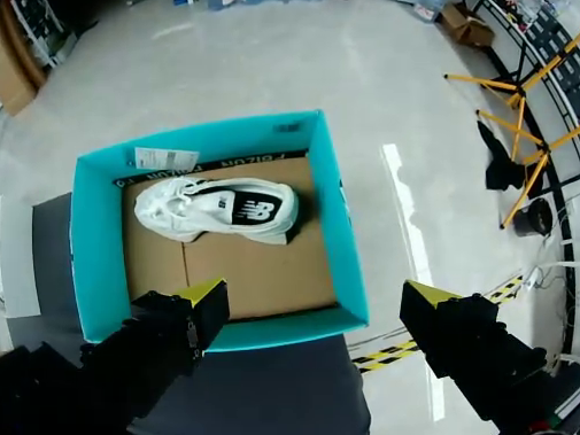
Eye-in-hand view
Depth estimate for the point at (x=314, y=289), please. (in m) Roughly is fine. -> The depth is 0.40m.
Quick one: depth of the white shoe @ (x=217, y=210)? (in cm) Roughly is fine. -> I'd estimate 34cm.
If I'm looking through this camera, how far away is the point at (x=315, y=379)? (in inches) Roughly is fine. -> Its depth is about 15in.
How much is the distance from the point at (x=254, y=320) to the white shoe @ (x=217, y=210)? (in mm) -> Straight line: 192mm.
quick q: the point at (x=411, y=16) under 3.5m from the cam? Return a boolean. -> True
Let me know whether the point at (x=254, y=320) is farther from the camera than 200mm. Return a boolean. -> True
